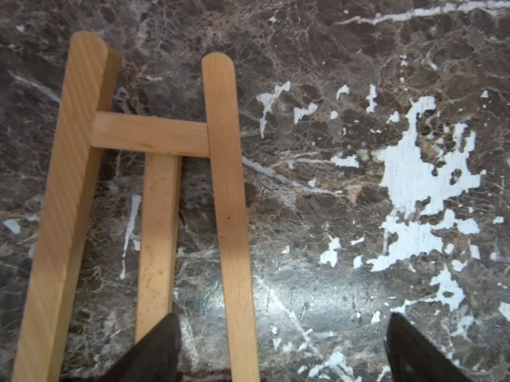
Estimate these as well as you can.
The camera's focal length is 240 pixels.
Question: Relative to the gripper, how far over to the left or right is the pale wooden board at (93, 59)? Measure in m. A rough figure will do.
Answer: It comes to 0.10 m to the left.

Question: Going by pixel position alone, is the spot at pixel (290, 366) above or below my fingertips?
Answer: The spot at pixel (290, 366) appears below the fingertips in the picture.

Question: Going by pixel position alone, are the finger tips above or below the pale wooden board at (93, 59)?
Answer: The finger tips appear below the pale wooden board at (93, 59) in the image.

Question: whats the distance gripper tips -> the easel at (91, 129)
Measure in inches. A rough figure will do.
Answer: 5 in, roughly.

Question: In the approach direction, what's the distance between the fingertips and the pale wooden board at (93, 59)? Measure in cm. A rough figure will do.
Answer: Looks like 8 cm.

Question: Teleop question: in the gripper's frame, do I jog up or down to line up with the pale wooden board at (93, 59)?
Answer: Move the gripper up.

